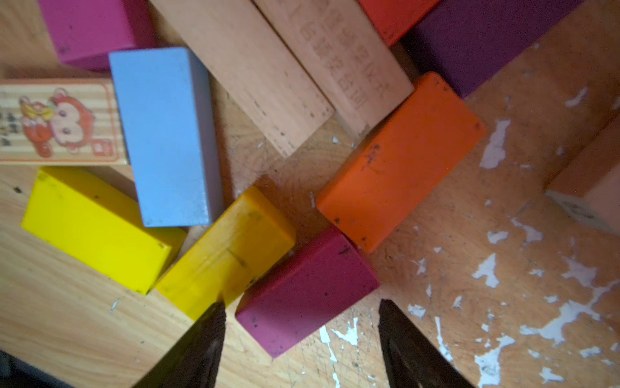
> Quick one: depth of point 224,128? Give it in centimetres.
9.3 cm.
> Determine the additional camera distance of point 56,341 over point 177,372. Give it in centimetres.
6.1 cm.
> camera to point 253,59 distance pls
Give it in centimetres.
7.5 cm.
